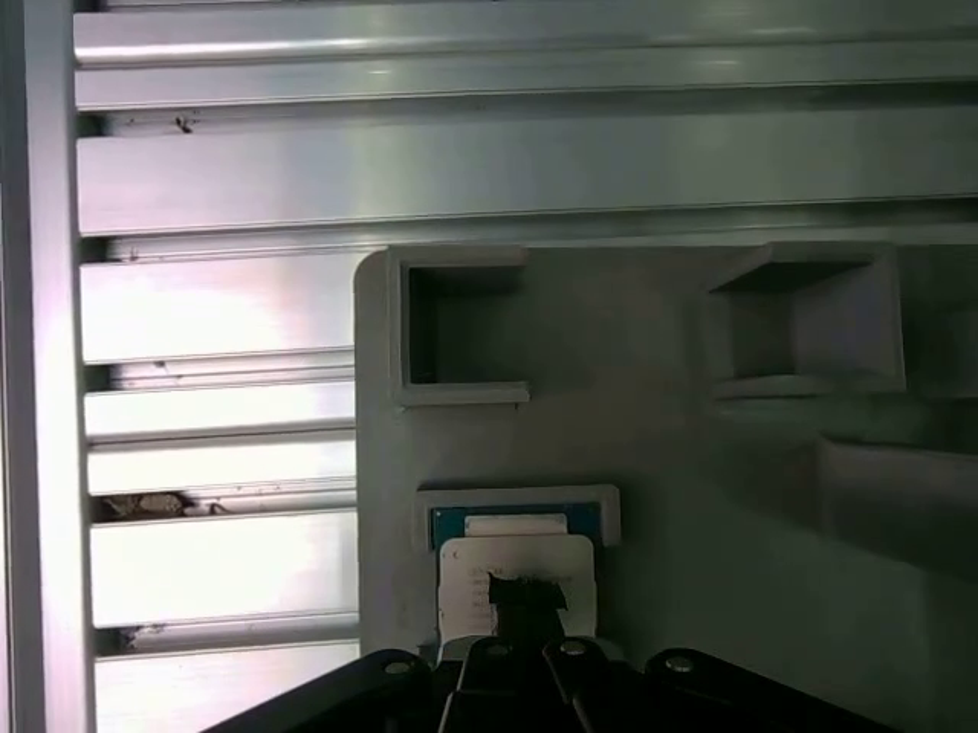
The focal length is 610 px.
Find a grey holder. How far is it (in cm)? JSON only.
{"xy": [803, 324], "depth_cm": 18.1}
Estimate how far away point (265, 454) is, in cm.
18.5
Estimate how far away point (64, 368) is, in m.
0.183
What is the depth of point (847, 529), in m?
0.178
